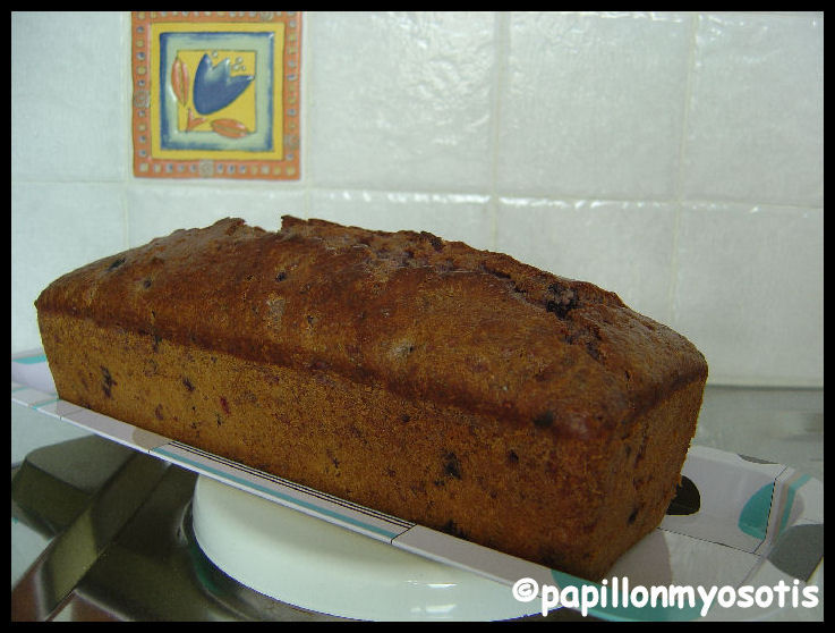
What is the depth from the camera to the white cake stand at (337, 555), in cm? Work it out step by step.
Edges: (194, 486), (539, 612)
True span across the view ≈ 12.6 cm
Apparent span = √((539 − 194)² + (612 − 486)²) = 367 px
Focal length ≈ 940 px
Depth = focal length × true span ÷ apparent span = 940 × 12.6 ÷ 367 = 32.3 cm
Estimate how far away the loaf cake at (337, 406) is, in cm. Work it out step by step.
Edges: (54, 280), (678, 487)
True span across the view ≈ 24.5 cm
Apparent span = √((678 − 54)² + (487 − 280)²) = 657 px
Depth = focal length × true span ÷ apparent span = 940 × 24.5 ÷ 657 = 35.1 cm
